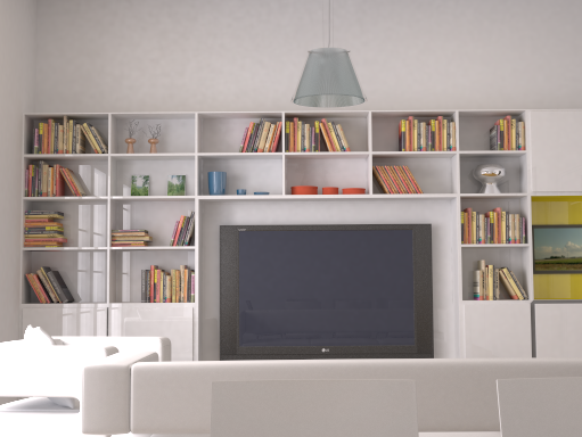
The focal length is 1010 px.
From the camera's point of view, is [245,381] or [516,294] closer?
[245,381]

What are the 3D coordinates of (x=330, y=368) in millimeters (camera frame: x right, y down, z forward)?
(151, 566, 3830)

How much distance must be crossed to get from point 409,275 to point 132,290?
217cm

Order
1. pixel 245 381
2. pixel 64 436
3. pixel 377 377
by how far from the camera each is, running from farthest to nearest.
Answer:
1. pixel 64 436
2. pixel 377 377
3. pixel 245 381

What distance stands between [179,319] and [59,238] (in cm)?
112

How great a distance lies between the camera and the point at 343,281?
7.87m

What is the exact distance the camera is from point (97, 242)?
7.99 metres

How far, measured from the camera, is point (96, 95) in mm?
8157

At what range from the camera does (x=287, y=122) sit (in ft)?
25.6

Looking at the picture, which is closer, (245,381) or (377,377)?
(245,381)

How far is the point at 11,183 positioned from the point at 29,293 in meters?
0.94

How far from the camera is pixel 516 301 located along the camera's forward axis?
25.1 ft

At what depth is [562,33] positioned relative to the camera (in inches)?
321

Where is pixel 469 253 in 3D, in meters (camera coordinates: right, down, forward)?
(1.41, 0.27, 7.96)

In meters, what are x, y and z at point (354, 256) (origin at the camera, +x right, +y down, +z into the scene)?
(0.50, 0.30, 7.88)

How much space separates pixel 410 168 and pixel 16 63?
3142 millimetres

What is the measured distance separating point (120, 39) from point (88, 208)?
141cm

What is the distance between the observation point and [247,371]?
383 cm

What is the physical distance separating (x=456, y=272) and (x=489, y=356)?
68cm

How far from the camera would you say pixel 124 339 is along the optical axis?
6.09 meters

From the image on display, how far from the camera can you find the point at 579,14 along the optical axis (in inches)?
321

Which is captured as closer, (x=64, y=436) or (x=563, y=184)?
(x=64, y=436)

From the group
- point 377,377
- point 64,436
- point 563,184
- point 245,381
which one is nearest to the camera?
point 245,381
